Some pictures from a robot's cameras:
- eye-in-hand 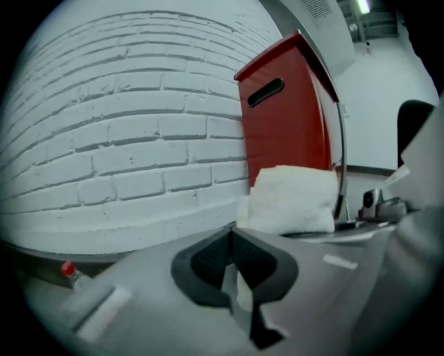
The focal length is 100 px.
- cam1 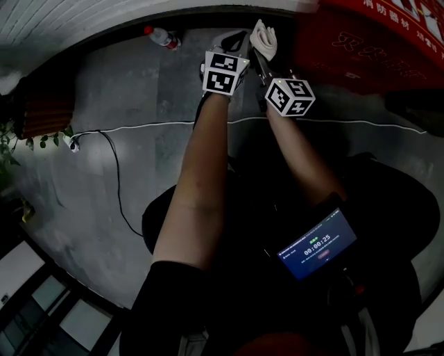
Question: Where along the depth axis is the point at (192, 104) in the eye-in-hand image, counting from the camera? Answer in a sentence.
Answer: I'd estimate 23.4 cm.

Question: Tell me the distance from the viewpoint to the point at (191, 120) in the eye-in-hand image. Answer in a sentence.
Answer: It's roughly 24.0 cm from the lens.

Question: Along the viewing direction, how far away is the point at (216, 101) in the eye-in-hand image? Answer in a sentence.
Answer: It's roughly 26.2 cm from the lens.

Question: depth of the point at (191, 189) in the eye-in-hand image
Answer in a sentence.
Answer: I'd estimate 26.4 cm.

